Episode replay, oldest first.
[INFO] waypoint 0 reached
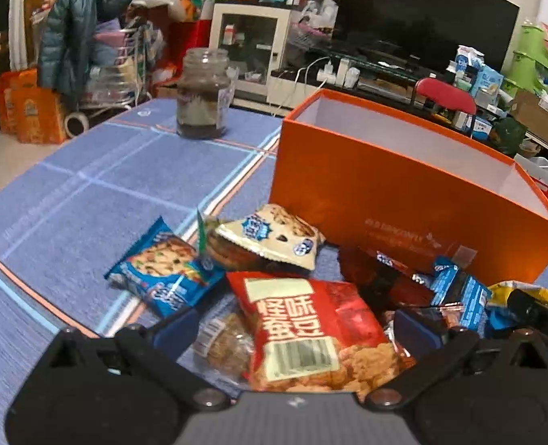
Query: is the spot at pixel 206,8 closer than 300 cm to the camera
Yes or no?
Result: Yes.
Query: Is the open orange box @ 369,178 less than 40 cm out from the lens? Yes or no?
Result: Yes.
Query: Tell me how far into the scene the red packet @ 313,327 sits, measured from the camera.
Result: 13.6 cm.
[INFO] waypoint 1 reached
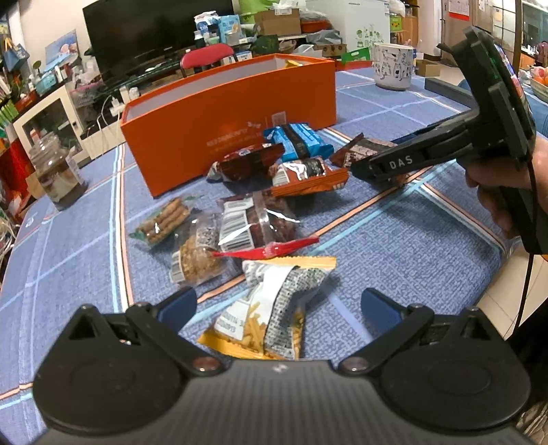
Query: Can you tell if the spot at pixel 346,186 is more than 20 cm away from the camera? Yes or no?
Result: Yes.
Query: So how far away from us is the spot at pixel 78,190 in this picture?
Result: 33.6 cm.
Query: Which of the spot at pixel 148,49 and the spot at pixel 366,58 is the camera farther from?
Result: The spot at pixel 366,58.
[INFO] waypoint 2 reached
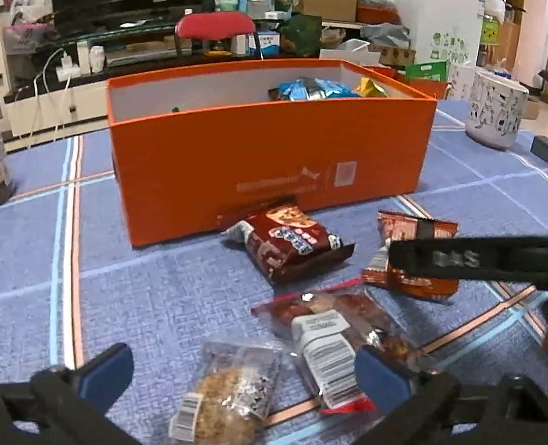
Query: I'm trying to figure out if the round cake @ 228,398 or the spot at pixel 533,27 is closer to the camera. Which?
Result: The round cake @ 228,398.
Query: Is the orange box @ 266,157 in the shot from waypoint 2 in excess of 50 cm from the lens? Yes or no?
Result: No.
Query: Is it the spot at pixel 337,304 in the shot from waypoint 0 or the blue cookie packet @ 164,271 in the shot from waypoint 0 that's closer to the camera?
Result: The spot at pixel 337,304 in the shot from waypoint 0.
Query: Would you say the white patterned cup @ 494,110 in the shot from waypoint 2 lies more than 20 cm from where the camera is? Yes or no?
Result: Yes.
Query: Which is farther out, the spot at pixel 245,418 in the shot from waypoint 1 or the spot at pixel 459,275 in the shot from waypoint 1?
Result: The spot at pixel 459,275 in the shot from waypoint 1.
